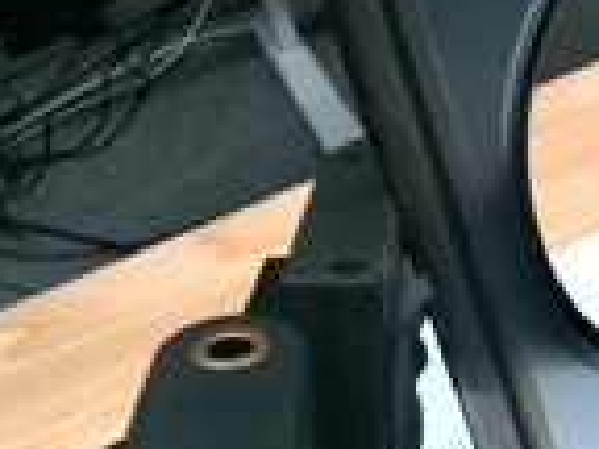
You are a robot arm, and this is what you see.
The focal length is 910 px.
- camera range to the spot at 151,76: 179.5 centimetres.
- the spot at 160,409 camera depth: 7.2 centimetres.
- farther object (the spot at 27,22 | the spot at 455,180): The spot at 27,22.
- the spot at 27,22 to the spot at 455,180 straight line: 196.1 centimetres.
- the spot at 297,309 camera depth: 8.4 centimetres.
- the spot at 517,68 camera depth: 8.9 centimetres.
- the spot at 509,43 camera depth: 8.9 centimetres.
